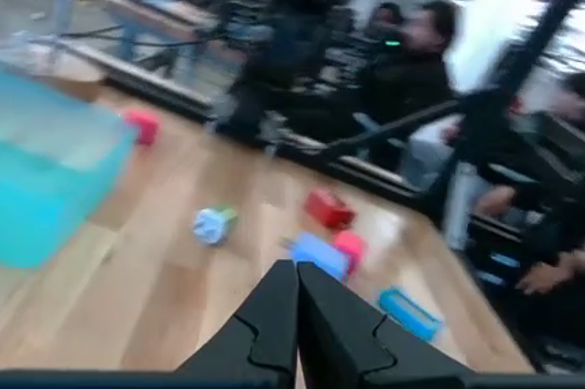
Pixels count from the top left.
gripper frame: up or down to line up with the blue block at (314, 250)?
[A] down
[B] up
A
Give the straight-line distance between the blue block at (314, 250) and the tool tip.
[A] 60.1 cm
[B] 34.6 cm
B
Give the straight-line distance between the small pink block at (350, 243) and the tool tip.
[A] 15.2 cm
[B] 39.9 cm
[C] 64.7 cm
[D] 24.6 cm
B
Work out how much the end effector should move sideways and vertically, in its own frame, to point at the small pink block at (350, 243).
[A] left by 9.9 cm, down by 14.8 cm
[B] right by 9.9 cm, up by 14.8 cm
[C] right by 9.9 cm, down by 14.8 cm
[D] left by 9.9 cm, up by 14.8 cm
C
